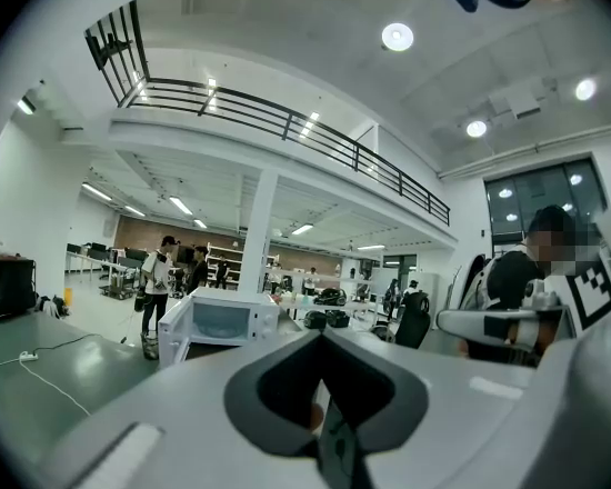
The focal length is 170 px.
Operator: Give me the depth of the distant white microwave near x=220, y=319. Answer in feet. Round it.
Robot: about 3ft
Operator: Give the depth of point x=294, y=165 relative to the camera. Answer in feet. Round it.
Robot: about 7ft
Operator: I want the one farther from the camera, point x=226, y=112 or point x=390, y=143.
Robot: point x=390, y=143
Operator: Give me the range from the camera to point x=350, y=186. Answer in feet. Round it.
Robot: about 8ft
